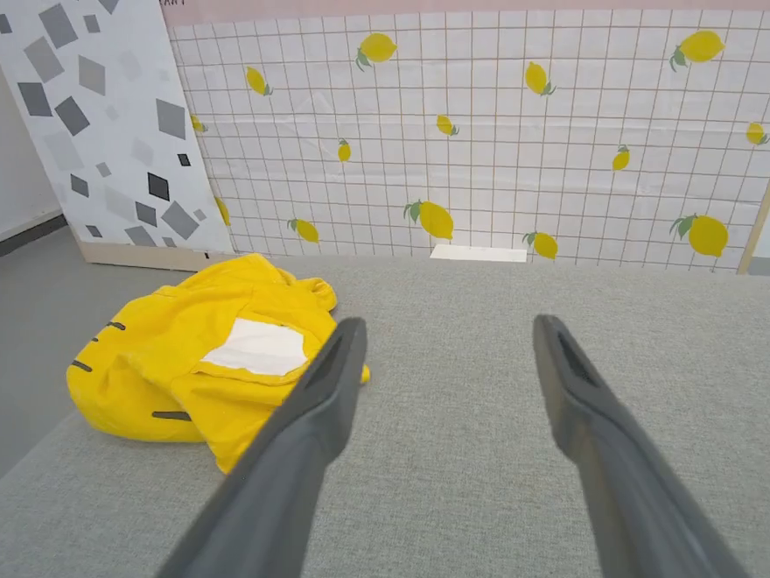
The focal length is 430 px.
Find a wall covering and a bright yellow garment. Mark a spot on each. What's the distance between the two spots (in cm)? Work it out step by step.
Wall covering: pixel (562, 132), depth ≈ 85.2 cm
Bright yellow garment: pixel (188, 369), depth ≈ 25.9 cm
Gap in the image plane ≈ 55.5 cm
Depth gap = 85.2 - 25.9 = 59.3 cm
Distance = √(gap in the image plane² + depth gap²) = √(55.5² + 59.3²) = 81.2 cm
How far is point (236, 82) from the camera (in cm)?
92.7
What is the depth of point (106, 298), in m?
1.155
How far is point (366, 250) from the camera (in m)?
1.081
